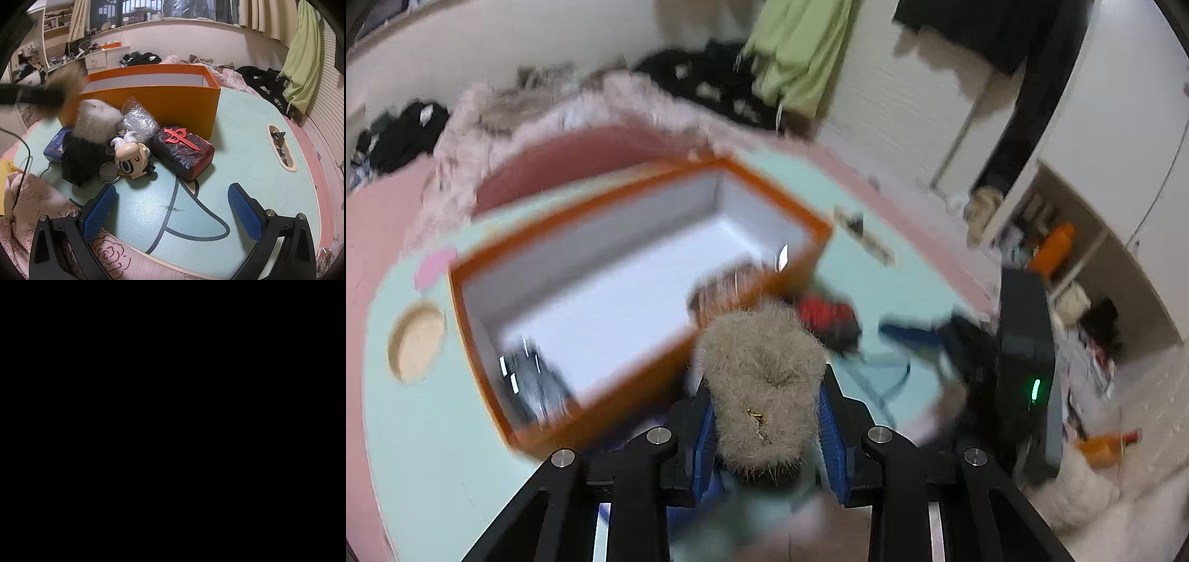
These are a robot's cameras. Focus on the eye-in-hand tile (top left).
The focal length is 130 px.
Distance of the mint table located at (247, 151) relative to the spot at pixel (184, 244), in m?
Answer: 0.141 meters
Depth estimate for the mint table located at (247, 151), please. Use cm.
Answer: 16.2 centimeters
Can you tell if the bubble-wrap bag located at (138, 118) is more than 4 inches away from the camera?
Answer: yep
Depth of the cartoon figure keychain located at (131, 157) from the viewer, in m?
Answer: 0.107 meters
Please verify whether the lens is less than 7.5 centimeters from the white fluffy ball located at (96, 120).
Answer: nope
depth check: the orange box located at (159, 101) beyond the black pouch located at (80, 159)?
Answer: yep
